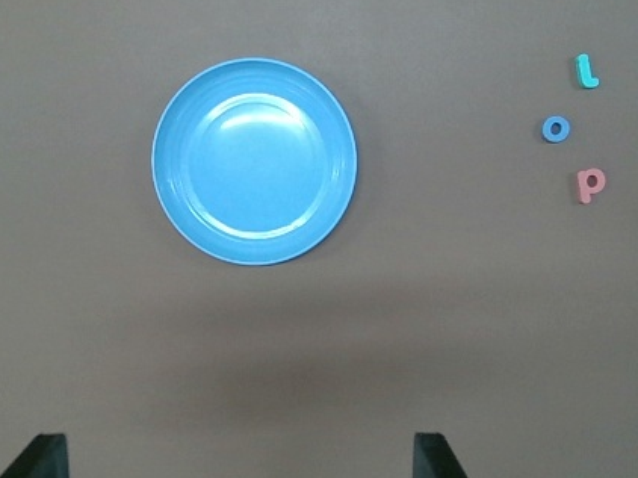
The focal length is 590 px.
Forward distance along the gripper's axis, fingertips to the blue plate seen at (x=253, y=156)? Round it. Answer: Looks like 42 cm.
In the gripper's camera frame: up or down to point at the blue plate? Answer: Up from the camera's view.
